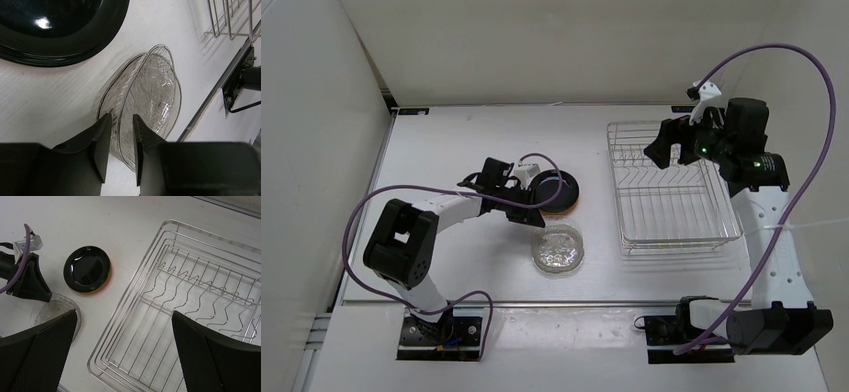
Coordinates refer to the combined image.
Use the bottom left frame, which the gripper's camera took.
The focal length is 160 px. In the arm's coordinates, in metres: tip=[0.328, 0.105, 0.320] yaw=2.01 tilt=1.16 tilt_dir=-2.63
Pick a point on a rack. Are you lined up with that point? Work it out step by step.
Rack: at (113, 319)
Where the gripper would land if it went straight down: (145, 330)
Offset right in the image ≈ -0.093 m
Offset up in the image ≈ 0.034 m
Image right, in the arm's axes = (cos(yaw), sin(yaw)) = (cos(2.01), sin(2.01)) = (-0.425, 0.905)
Image up, in the arm's axes = (-sin(yaw), cos(yaw)) = (-0.905, -0.425)
Move = offset right × image right + offset up × image up = -0.093 × (-0.425, 0.905) + 0.034 × (-0.905, -0.425) = (0.009, -0.099) m
Goal = tip + move = (0.328, 0.105) + (0.009, -0.099) = (0.337, 0.006) m
Distance to move = √(0.009² + (-0.099)²) = 0.099 m
Lined up (within 0.02 m)? 0.099 ≥ 0.02, so no
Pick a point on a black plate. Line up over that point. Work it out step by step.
Black plate: at (86, 269)
Where the gripper would land if it went straight down: (145, 330)
Offset right in the image ≈ -0.179 m
Offset up in the image ≈ 0.186 m
Image right, in the arm's axes = (cos(yaw), sin(yaw)) = (cos(2.01), sin(2.01)) = (-0.425, 0.905)
Image up, in the arm's axes = (-sin(yaw), cos(yaw)) = (-0.905, -0.425)
Move = offset right × image right + offset up × image up = -0.179 × (-0.425, 0.905) + 0.186 × (-0.905, -0.425) = (-0.092, -0.241) m
Goal = tip + move = (0.328, 0.105) + (-0.092, -0.241) = (0.236, -0.136) m
Distance to move = √((-0.092)² + (-0.241)²) = 0.258 m
Lined up to begin with (within 0.02 m)? 0.258 ≥ 0.02, so no
